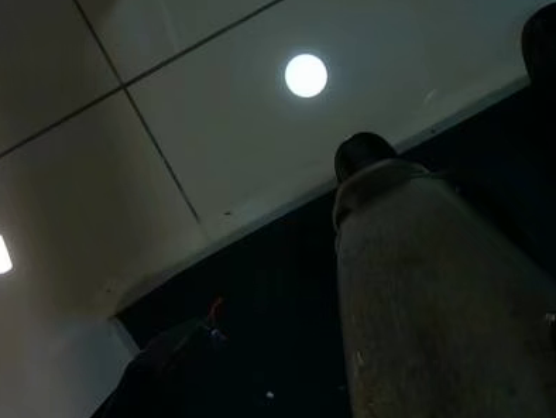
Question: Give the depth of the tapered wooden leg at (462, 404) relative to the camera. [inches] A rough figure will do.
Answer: 4 in

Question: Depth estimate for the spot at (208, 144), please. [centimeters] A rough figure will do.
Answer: 61 cm

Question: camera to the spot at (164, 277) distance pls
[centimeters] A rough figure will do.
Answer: 62 cm

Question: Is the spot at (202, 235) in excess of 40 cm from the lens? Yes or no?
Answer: yes

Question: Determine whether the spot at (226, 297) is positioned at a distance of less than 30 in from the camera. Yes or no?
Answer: yes

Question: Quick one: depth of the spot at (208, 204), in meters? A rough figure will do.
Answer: 0.61 m

